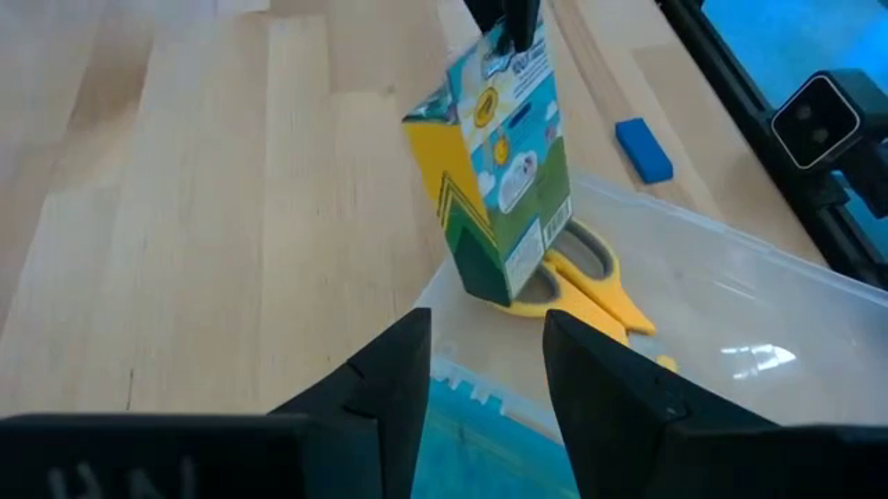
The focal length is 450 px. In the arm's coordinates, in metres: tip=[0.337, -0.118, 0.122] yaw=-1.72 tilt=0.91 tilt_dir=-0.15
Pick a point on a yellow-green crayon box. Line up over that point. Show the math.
Yellow-green crayon box: pixel (496, 165)
Spot straight below the gripper: (469, 429)
Offset right in the image ~ 0.009 m
Offset up in the image ~ 0.080 m
Image right, in the arm's axes = (cos(yaw), sin(yaw)) = (cos(-1.72), sin(-1.72)) = (-0.149, -0.989)
Image up, in the arm's axes = (-sin(yaw), cos(yaw)) = (0.989, -0.149)
Move = offset right * image right + offset up * image up = 0.009 * (-0.149, -0.989) + 0.080 * (0.989, -0.149) = (0.078, -0.021) m
Target = tip + move = (0.337, -0.118) + (0.078, -0.021) = (0.415, -0.139) m
Distance to move = sqrt(0.078**2 + (-0.021)**2) = 0.081 m
Lined up already (within 0.02 m)? 0.081 >= 0.02, so no
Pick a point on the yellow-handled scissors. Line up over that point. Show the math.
Yellow-handled scissors: pixel (583, 289)
Spot straight below the gripper: (469, 429)
Offset right in the image ~ 0.064 m
Offset up in the image ~ 0.071 m
Image right, in the arm's axes = (cos(yaw), sin(yaw)) = (cos(-1.72), sin(-1.72)) = (-0.149, -0.989)
Image up, in the arm's axes = (-sin(yaw), cos(yaw)) = (0.989, -0.149)
Move = offset right * image right + offset up * image up = 0.064 * (-0.149, -0.989) + 0.071 * (0.989, -0.149) = (0.061, -0.074) m
Target = tip + move = (0.337, -0.118) + (0.061, -0.074) = (0.398, -0.192) m
Distance to move = sqrt(0.061**2 + (-0.074)**2) = 0.096 m
Lined up already (within 0.02 m)? 0.096 >= 0.02, so no
